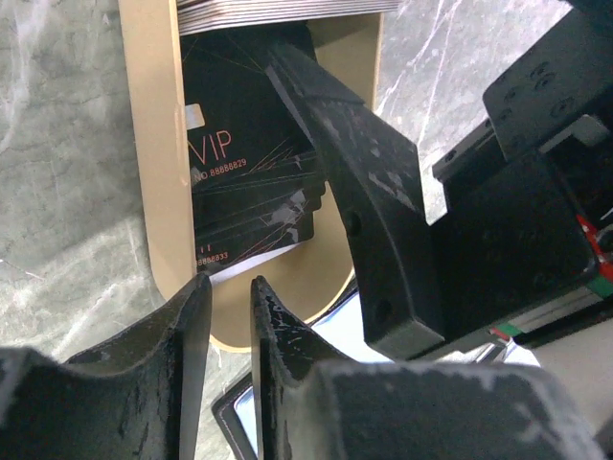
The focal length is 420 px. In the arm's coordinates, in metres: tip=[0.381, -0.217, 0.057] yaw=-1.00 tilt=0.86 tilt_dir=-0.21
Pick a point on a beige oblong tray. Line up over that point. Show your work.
Beige oblong tray: at (310, 273)
Spot straight below the gripper: (160, 242)
Error right in the image ≈ 0.067 m
Error up in the image ≈ -0.022 m
Image right, in the arm's axes = (cos(yaw), sin(yaw)) = (cos(-1.00), sin(-1.00)) = (0.540, -0.841)
Image up, in the arm's axes = (-sin(yaw), cos(yaw)) = (0.841, 0.540)
Move = error right · image right + error up · image up = 0.067 · (0.540, -0.841) + (-0.022) · (0.841, 0.540) = (0.018, -0.068) m
Target = tip + move = (0.381, -0.217) + (0.018, -0.068) = (0.399, -0.285) m
Distance to move = √(0.018² + (-0.068)²) = 0.070 m
Lined up before moving (within 0.02 m)? 0.070 ≥ 0.02, so no
